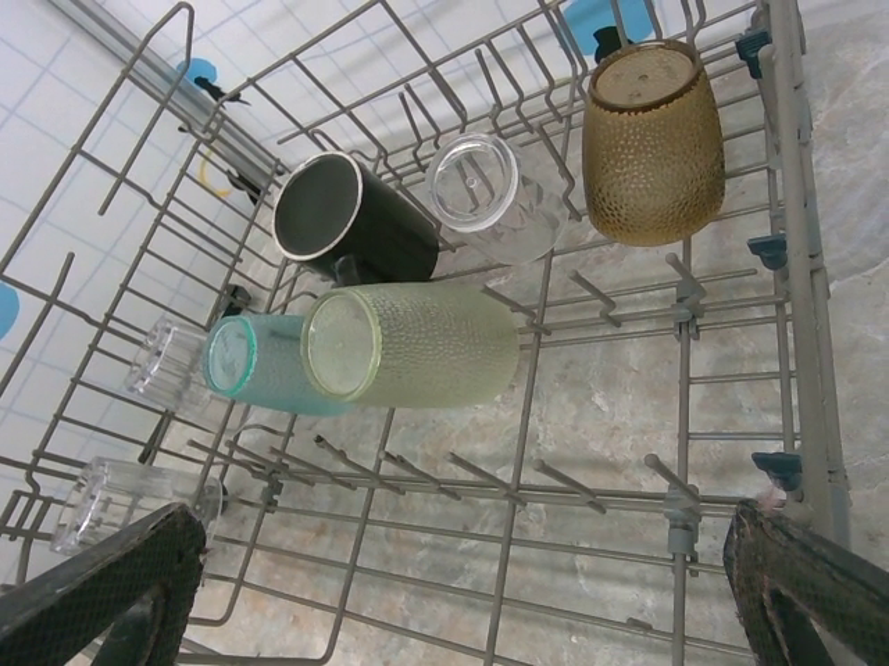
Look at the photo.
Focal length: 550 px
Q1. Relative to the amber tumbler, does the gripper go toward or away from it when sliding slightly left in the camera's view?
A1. away from

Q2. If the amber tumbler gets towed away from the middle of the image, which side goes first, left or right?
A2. right

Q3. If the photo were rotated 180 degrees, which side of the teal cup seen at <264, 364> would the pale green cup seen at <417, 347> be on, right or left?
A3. left

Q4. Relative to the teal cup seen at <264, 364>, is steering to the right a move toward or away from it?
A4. away from

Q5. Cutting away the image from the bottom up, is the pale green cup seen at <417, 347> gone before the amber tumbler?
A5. yes

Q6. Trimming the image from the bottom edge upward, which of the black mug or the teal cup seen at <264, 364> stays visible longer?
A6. the black mug

